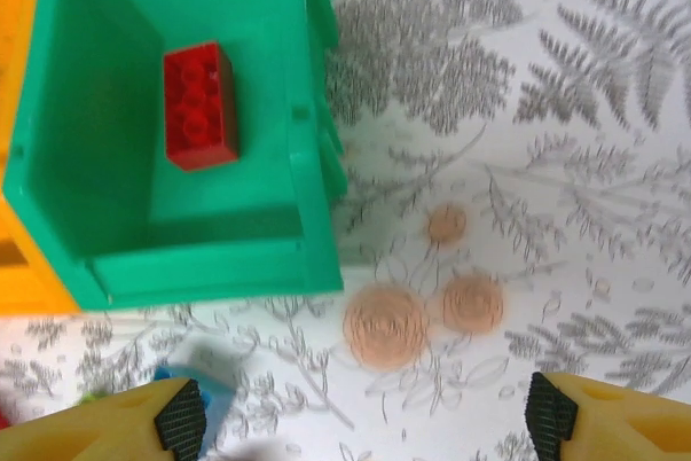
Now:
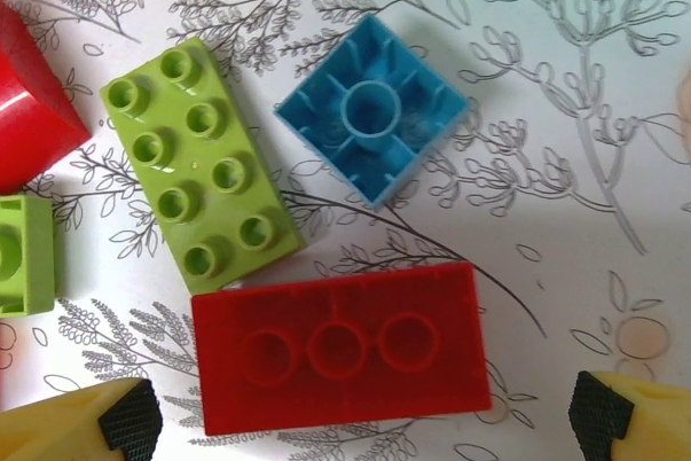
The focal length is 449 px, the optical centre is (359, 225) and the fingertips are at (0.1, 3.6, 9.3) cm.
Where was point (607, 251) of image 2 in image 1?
[335, 432]
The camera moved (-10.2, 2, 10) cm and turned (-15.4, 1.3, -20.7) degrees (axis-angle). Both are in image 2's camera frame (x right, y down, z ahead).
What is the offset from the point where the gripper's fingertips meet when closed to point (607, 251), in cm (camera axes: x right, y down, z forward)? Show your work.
In image 1: (335, 432)
Lens distortion: small
With the camera's turn undone = (335, 432) rotated by (15.4, -1.3, 20.7) degrees = (281, 280)
Shift in x = 281 − 607 = -326 px
Pixels from centre = 281 − 359 = -78 px
Depth = (focal length × move right − pixels from centre × move ahead) ÷ shift = (449 × (-10.2) − (-78) × 10) ÷ (-326) = (-4579.8 − (-780)) ÷ (-326) = -3799.8 ÷ (-326) = 11.7 cm
Right of the camera = (x − centre x) × depth ÷ focal length = (607 − 359) × 11.7 ÷ 449 = 6.5 cm
Down from the camera = (y − centre y) × depth ÷ focal length = (251 − 225) × 11.7 ÷ 449 = 0.7 cm
From the fingertips = (right, down, depth) − fingertips = (6.5, 0.7, 11.7) − (0.1, 3.6, 9.3) = (6.4, -2.9, 2.4) cm
Between the fingers? no
